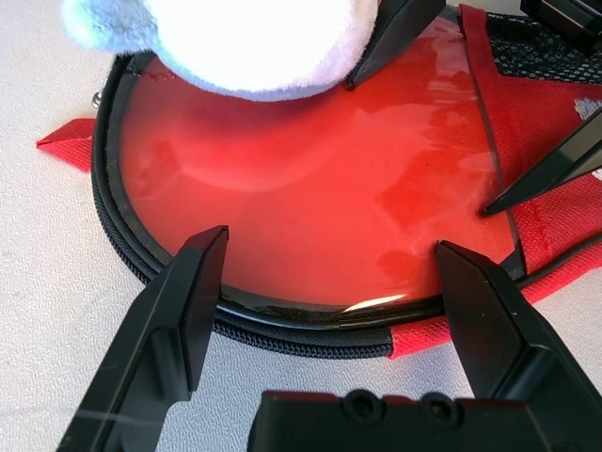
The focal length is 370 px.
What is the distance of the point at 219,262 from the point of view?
0.115m

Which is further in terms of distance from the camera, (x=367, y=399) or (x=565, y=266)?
(x=565, y=266)

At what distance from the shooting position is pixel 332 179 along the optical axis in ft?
0.495

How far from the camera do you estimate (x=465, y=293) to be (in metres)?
0.104

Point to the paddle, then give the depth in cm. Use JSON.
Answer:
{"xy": [320, 198], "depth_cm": 14.8}

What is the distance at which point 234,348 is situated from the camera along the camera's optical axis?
139mm

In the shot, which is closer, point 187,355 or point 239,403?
point 187,355

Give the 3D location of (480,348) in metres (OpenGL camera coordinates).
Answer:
(0.046, -0.031, -0.094)

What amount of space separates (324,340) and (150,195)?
0.272 ft

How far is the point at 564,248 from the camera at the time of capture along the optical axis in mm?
139

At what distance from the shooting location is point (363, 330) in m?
0.127

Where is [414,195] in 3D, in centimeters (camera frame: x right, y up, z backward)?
(4.5, 1.3, -14.7)

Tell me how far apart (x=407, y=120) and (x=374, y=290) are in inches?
3.04

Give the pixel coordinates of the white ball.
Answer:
(255,42)

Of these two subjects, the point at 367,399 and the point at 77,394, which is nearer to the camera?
the point at 367,399

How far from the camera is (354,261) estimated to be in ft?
0.457

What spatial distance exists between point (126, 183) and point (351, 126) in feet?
0.309

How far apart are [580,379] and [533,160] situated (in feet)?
0.353

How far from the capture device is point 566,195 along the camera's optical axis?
0.482ft
